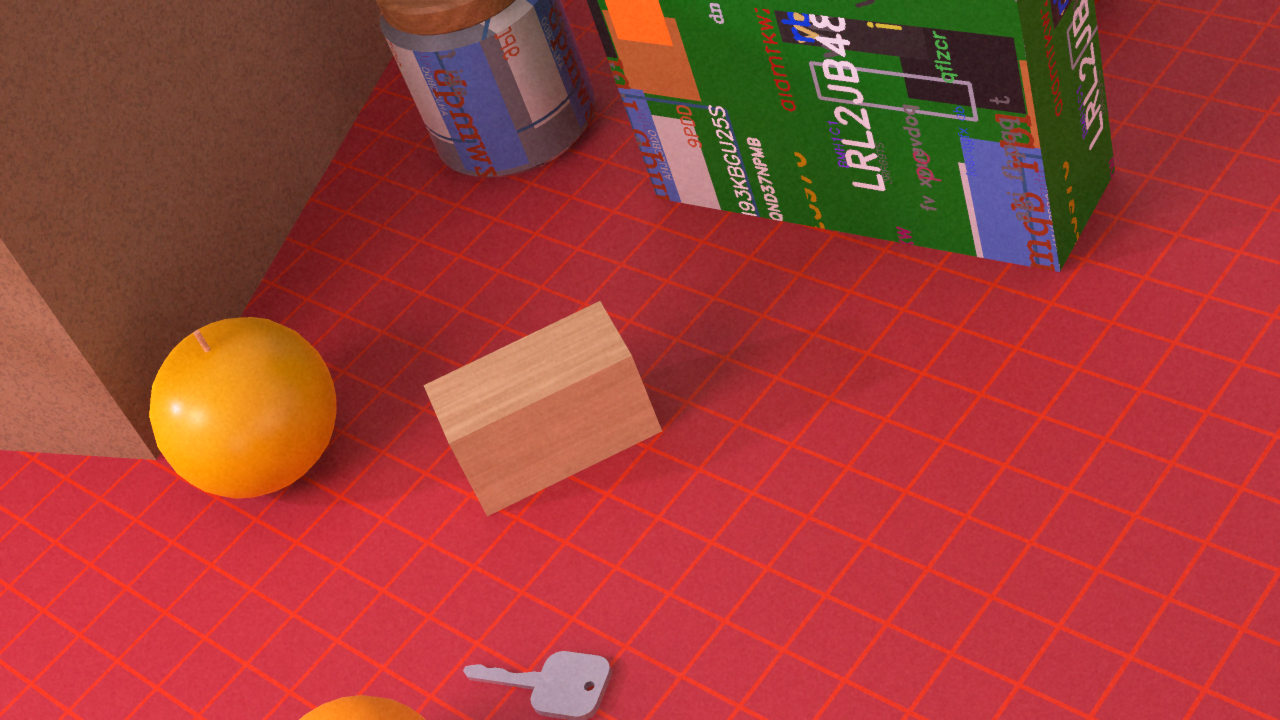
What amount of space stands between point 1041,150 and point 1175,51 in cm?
15.4

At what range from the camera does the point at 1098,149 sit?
733mm

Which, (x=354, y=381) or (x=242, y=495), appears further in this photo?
(x=354, y=381)

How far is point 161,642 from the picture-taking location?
28.40 inches

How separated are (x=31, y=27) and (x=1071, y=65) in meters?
0.403

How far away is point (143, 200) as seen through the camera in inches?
30.86

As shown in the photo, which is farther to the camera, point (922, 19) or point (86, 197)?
point (86, 197)

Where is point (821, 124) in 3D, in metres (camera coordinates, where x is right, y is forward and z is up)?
(0.073, 0.733, 0.094)

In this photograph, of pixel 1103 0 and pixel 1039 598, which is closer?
pixel 1039 598

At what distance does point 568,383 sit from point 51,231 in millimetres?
220

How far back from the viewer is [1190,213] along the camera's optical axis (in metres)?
0.728

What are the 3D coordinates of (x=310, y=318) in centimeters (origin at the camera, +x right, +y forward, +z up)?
(-15.0, 83.5, 1.9)

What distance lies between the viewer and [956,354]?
0.711 m

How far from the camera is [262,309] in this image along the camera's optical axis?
0.850 metres

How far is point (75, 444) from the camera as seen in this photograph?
80.8cm

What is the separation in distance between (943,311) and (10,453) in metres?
0.422

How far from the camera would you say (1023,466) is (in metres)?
0.664

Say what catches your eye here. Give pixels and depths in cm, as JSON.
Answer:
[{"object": "block", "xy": [543, 408], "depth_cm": 69.6}]
